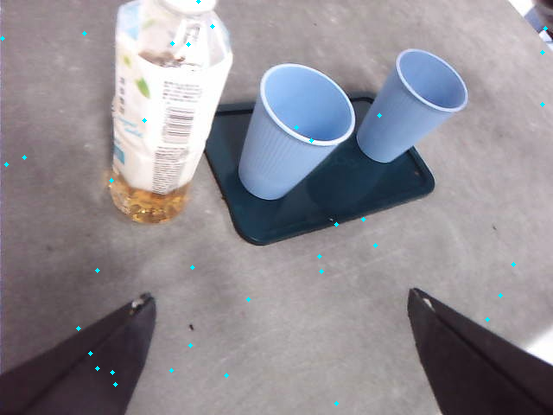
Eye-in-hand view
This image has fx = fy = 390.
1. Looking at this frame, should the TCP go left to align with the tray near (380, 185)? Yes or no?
no
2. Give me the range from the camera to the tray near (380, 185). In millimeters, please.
That's 450 millimeters.
